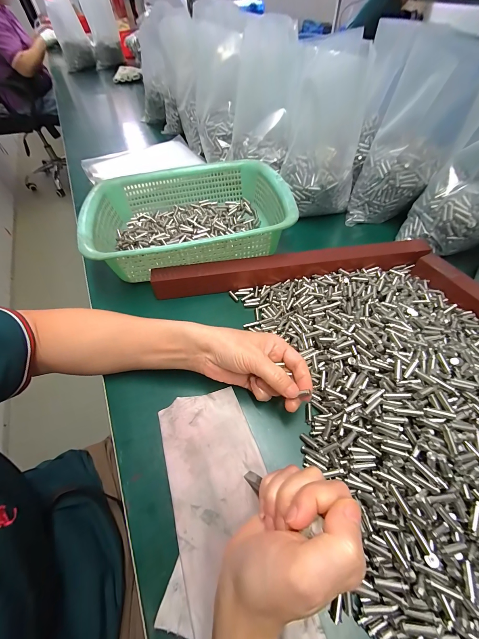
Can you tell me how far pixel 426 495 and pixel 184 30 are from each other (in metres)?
0.89

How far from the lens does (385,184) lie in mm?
408

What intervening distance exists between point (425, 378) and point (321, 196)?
33.1cm

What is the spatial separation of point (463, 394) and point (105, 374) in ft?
1.16

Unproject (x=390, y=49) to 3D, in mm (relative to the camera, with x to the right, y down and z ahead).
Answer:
(229, -410, 387)

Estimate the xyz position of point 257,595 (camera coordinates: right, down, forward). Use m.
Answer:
(0.009, 0.141, 0.125)

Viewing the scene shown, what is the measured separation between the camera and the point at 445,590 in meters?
0.16

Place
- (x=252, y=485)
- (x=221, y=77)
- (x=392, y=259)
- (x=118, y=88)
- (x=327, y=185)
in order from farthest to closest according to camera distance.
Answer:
(x=118, y=88) → (x=221, y=77) → (x=327, y=185) → (x=392, y=259) → (x=252, y=485)

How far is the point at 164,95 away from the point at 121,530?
0.97 meters

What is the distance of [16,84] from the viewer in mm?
1608

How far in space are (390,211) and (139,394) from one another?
49.2cm

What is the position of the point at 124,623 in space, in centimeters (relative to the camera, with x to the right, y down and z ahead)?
(-13.0, 34.2, 27.4)

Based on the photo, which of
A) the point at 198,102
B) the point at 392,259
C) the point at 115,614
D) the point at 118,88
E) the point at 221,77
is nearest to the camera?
the point at 115,614

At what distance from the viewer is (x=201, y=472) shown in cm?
22.7

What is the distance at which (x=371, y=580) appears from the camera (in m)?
0.18

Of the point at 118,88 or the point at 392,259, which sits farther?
the point at 118,88

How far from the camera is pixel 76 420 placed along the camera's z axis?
48.4 cm

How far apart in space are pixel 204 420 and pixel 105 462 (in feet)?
0.87

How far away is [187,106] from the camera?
0.62 meters

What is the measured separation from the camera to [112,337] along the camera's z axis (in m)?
0.26

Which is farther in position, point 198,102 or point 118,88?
point 118,88

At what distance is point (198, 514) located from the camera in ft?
0.69
